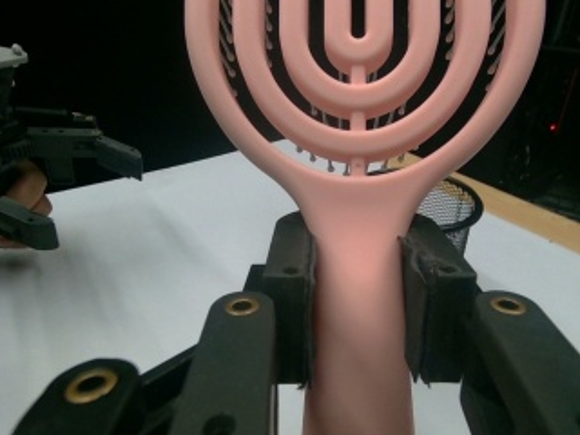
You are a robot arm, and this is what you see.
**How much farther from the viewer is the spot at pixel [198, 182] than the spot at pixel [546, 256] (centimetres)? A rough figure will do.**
The spot at pixel [198, 182] sits 16 centimeters further back.

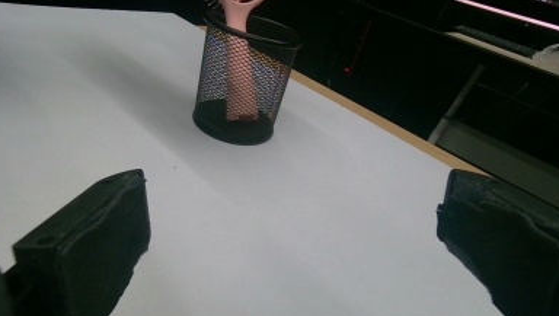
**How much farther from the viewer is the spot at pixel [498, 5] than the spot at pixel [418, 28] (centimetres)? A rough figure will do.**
The spot at pixel [498, 5] sits 30 centimeters further back.

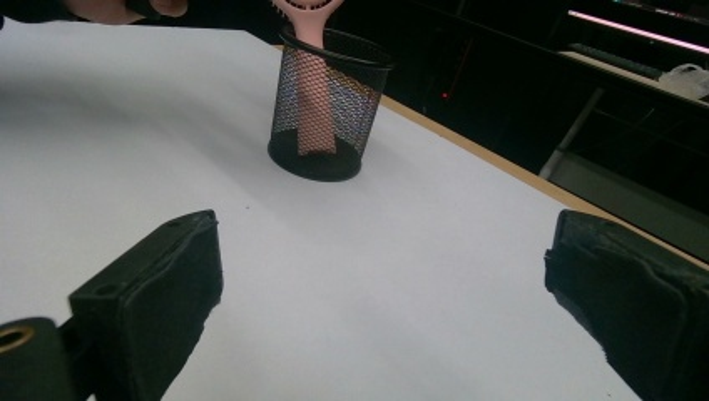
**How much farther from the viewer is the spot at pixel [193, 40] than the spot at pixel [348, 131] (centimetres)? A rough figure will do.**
The spot at pixel [193, 40] sits 23 centimeters further back.

